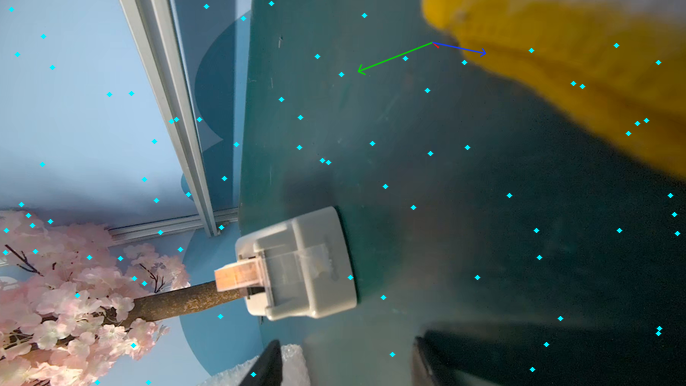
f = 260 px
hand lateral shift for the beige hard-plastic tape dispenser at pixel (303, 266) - 2.2 centimetres left
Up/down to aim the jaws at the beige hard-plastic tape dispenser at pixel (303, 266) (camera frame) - up
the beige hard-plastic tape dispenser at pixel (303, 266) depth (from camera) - 11.8 centimetres
